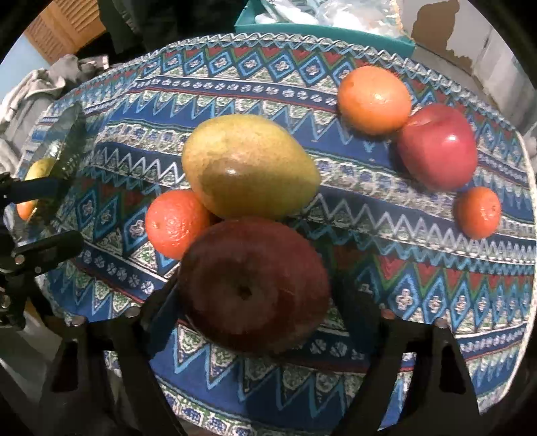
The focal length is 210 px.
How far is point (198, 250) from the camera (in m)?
0.087
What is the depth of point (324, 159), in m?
0.156
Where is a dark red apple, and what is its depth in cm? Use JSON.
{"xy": [252, 285], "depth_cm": 7.8}
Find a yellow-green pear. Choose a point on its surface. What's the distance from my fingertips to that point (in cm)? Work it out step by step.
Where the fingertips would meet: pixel (261, 274), depth ≈ 12.9 cm
Yellow-green pear: pixel (248, 168), depth ≈ 9.5 cm
Ahead = object depth - fingertip depth = 9.5 - 12.9 = -3.4 cm
Right of the fingertips ≈ -0.6 cm
Down from the fingertips ≈ -5.9 cm
Straight-line distance = √(ahead² + right² + down²) = √((-3.4)² + (-0.6)² + (-5.9)²) = 6.8 cm
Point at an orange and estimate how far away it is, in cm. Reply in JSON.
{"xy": [178, 225], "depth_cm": 10.8}
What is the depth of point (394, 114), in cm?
11.5
